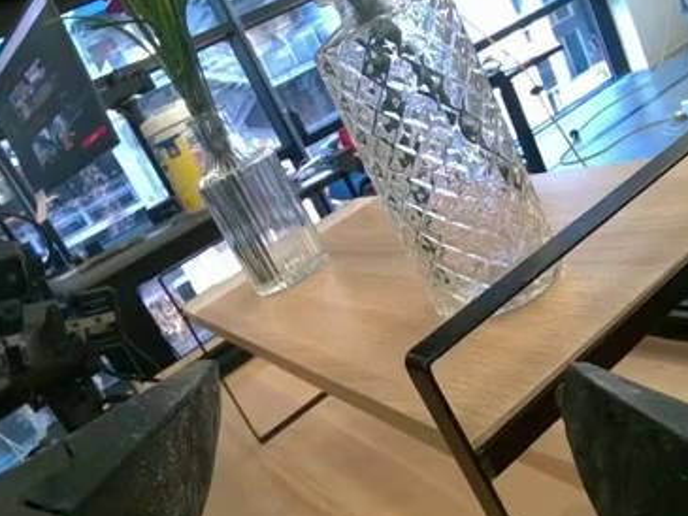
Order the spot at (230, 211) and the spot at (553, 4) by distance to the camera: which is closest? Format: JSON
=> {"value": "spot at (230, 211)"}
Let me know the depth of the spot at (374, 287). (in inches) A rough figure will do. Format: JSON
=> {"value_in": 13}
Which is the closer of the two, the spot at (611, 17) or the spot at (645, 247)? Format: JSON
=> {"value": "spot at (645, 247)"}
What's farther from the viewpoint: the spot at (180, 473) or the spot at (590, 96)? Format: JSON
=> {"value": "spot at (590, 96)"}
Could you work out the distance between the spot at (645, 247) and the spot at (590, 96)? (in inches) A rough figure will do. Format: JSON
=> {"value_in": 152}
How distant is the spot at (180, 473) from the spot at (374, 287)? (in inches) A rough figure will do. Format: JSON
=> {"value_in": 10}
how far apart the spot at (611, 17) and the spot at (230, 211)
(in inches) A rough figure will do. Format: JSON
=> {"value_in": 155}
